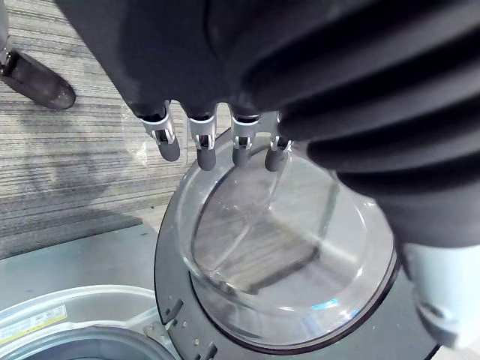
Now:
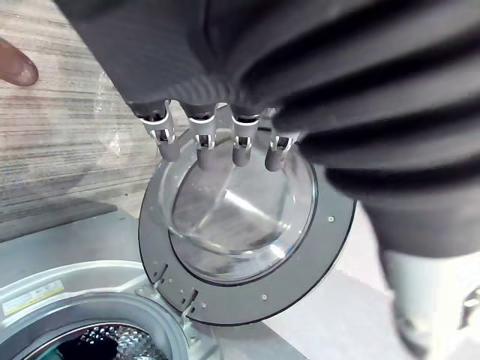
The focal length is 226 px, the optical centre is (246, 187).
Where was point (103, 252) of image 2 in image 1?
[116, 274]
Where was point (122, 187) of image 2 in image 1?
[148, 200]
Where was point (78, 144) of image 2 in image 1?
[103, 153]
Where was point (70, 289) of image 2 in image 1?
[73, 319]
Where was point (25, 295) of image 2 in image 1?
[23, 322]
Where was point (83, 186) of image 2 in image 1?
[107, 197]
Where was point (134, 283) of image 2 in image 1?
[145, 318]
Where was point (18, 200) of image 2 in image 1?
[40, 211]
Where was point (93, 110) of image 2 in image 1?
[120, 117]
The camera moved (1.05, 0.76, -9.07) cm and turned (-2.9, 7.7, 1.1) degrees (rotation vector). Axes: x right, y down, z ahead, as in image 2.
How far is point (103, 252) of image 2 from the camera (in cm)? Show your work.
Match in image 1: (116, 274)
Lens distortion: small
Without the rotation = (116, 274) rotated by (2.9, -7.7, -1.1) degrees = (77, 271)
Parallax in x = 77 - 103 = -26 px
Pixels from centre = 77 - 246 = -169 px
Depth = (focal length * move right - pixels from centre * move ahead) / parallax = (226 * 1.05 - (-169) * (-9.07)) / (-26) = (237.3 - 1532.83) / (-26) = -1295.53 / (-26) = 49.8 cm
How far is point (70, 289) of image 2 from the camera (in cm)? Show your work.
Match in image 1: (73, 319)
Lens distortion: small
Without the rotation = (73, 319) rotated by (2.9, -7.7, -1.1) degrees = (28, 323)
Parallax in x = 28 - 70 = -42 px
Pixels from centre = 28 - 246 = -218 px
Depth = (focal length * move right - pixels from centre * move ahead) / parallax = (226 * 1.05 - (-218) * (-9.07)) / (-42) = (237.3 - 1977.26) / (-42) = -1739.96 / (-42) = 41.4 cm
